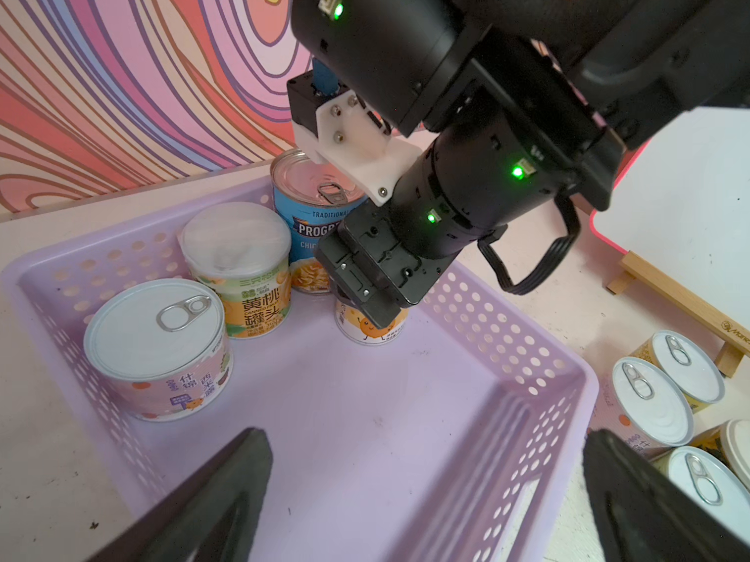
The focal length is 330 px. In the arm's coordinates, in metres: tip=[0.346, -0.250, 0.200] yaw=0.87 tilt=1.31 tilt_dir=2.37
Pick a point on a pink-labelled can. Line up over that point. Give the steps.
Pink-labelled can: pixel (158, 350)
Spot straight below the gripper: (356, 560)
Error right in the image ≈ -0.145 m
Error up in the image ≈ 0.085 m
Image right, in the arm's axes = (cos(yaw), sin(yaw)) = (cos(0.87), sin(0.87)) = (0.645, 0.764)
Image up, in the arm's axes = (-sin(yaw), cos(yaw)) = (-0.764, 0.645)
Move = error right * image right + error up * image up = -0.145 * (0.645, 0.764) + 0.085 * (-0.764, 0.645) = (-0.158, -0.056) m
New position = tip + move = (0.346, -0.250) + (-0.158, -0.056) = (0.188, -0.306) m
Length of the move = sqrt((-0.158)^2 + (-0.056)^2) = 0.168 m
Lined up to begin with (within 0.02 m)? 0.168 >= 0.02, so no
